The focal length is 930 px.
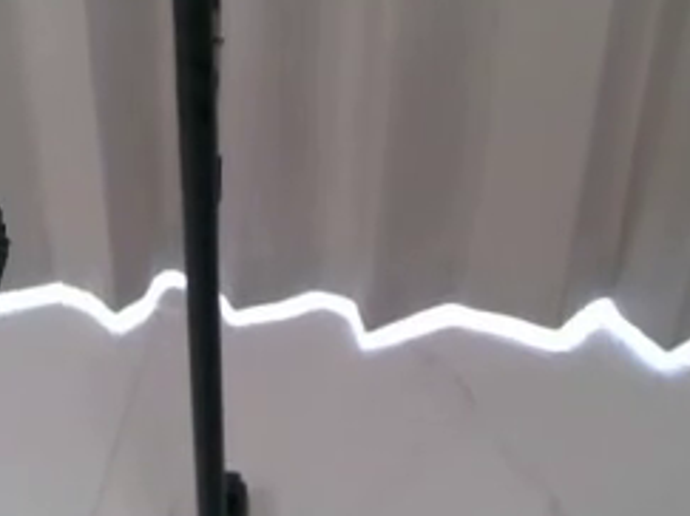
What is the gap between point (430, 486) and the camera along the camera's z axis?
106.5 centimetres

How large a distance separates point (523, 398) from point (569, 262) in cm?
18.4

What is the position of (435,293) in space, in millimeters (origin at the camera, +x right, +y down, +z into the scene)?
(120, 49, 1262)

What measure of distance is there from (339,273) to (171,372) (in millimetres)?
260

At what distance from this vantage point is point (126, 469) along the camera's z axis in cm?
104.5

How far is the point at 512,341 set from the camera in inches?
50.25

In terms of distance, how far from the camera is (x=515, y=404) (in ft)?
3.88

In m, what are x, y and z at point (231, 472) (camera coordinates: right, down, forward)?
(-0.131, 0.245, 1.043)

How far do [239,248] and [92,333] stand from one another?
0.752 ft

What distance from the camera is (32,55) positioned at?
3.378 ft

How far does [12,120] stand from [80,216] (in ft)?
0.49

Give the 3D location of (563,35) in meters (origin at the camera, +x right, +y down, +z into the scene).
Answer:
(0.236, -0.242, 1.020)

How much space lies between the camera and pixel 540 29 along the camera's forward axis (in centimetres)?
101.7

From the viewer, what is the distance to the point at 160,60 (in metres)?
1.04

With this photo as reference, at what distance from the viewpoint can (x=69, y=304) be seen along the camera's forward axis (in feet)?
4.09

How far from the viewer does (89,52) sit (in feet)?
3.36

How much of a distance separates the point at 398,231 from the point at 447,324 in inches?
7.34

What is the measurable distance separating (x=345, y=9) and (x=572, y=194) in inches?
13.96
